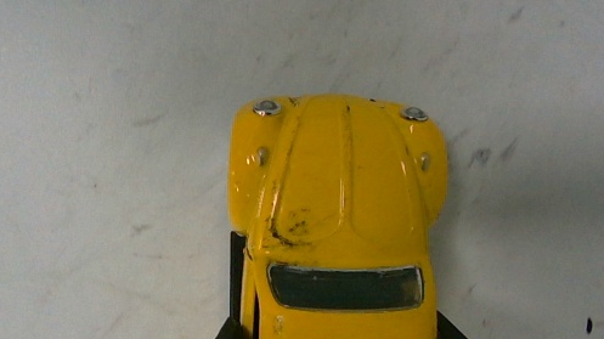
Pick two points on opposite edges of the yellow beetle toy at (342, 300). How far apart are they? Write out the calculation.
Actual size: about 3.5 cm
Opposite edges: (242, 300), (435, 300)
Size in pixels = 435 - 242 = 193 px
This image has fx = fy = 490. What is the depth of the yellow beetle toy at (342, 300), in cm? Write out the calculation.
Depth = focal length * actual size / size in pixels = 490 * 3.5 / 193 = 8.9 cm
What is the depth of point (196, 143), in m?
0.117
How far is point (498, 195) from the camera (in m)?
0.124
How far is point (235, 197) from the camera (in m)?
0.095
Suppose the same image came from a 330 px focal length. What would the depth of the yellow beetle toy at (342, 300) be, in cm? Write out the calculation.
Depth = focal length * actual size / size in pixels = 330 * 3.5 / 193 = 6.0 cm
